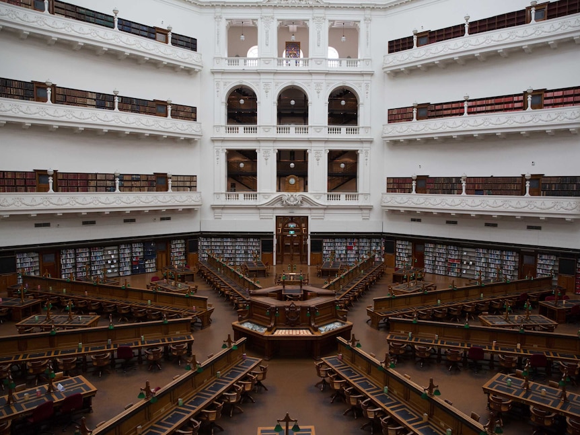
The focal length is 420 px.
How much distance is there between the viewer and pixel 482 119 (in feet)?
60.7

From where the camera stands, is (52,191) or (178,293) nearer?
(178,293)

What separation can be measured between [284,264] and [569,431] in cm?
1643

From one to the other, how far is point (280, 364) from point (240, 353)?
4.39ft

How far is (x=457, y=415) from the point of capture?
6.31 metres

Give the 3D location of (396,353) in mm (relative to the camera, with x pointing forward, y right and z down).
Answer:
(10375, 2641, 3382)

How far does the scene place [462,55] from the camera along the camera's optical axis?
1908 cm

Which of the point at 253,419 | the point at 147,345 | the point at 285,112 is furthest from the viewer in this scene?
the point at 285,112

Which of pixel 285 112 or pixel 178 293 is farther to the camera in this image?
pixel 285 112

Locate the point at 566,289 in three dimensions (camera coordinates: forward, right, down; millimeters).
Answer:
(16500, 10903, 2835)

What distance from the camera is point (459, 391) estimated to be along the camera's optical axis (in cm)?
891

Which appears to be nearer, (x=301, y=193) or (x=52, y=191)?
(x=52, y=191)

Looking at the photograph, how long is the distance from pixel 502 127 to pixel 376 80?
710cm

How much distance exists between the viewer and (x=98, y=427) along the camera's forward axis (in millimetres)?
6230

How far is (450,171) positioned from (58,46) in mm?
18376

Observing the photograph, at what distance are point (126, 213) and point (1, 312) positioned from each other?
7640mm

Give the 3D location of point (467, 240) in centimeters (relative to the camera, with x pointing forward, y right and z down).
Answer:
(1956, 831, 107)

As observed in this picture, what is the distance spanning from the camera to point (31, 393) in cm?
724

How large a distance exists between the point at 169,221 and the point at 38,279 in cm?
716

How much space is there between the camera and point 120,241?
63.5 feet

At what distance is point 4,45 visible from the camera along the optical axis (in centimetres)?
1619

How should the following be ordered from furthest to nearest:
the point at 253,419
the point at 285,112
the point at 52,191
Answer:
the point at 285,112, the point at 52,191, the point at 253,419

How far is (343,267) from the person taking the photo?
59.7 ft
